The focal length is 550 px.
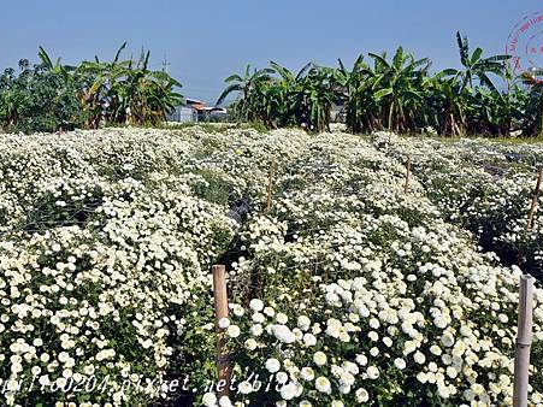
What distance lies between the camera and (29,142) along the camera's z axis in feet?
32.5

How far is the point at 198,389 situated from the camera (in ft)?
11.6

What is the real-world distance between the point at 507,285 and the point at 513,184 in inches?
217

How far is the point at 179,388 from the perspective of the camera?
403cm

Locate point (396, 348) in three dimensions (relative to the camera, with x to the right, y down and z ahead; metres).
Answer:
(0.67, 0.77, 2.97)

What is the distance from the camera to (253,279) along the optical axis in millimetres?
4943

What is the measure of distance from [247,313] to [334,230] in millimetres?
2640

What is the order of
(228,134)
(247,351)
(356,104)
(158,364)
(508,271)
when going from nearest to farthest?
(247,351), (158,364), (508,271), (228,134), (356,104)

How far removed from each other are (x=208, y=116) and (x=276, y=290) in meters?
41.2

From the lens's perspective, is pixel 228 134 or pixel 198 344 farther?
pixel 228 134

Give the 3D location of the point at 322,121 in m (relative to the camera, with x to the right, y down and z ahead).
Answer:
(2.30, -3.78, 25.34)

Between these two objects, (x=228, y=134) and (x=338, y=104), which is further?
(x=338, y=104)

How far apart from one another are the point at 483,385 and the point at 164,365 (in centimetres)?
206

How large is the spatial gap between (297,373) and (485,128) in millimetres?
25216

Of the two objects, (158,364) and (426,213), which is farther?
(426,213)

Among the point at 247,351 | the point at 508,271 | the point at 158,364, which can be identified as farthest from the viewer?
the point at 508,271

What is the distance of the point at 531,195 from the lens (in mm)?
8703

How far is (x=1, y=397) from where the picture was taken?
9.88 ft

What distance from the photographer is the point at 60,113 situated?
19139 mm

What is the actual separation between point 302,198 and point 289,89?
19.2 meters

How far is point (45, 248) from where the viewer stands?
391 cm

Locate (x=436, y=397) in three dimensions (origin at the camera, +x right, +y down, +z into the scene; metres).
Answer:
(0.85, 1.01, 2.90)

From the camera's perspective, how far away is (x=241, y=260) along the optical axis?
16.6 ft
